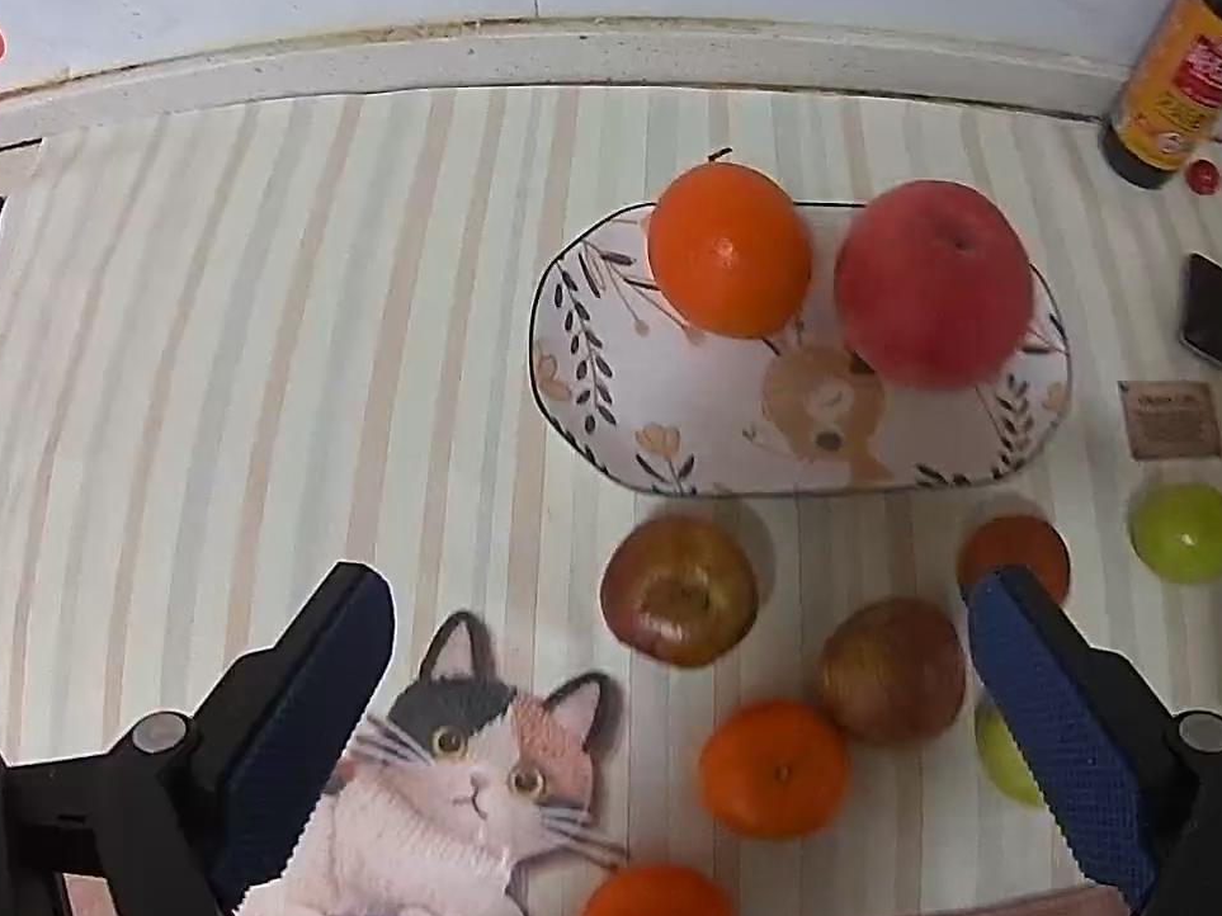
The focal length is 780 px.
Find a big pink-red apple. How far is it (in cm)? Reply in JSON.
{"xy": [928, 274], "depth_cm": 32.5}
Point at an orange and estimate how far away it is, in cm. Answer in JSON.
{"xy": [731, 251], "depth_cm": 33.5}
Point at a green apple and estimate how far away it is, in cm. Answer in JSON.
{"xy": [1182, 527], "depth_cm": 32.3}
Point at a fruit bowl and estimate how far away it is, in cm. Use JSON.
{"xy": [668, 406], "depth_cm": 37.3}
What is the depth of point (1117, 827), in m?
0.06
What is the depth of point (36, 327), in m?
0.38
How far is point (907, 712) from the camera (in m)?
0.28
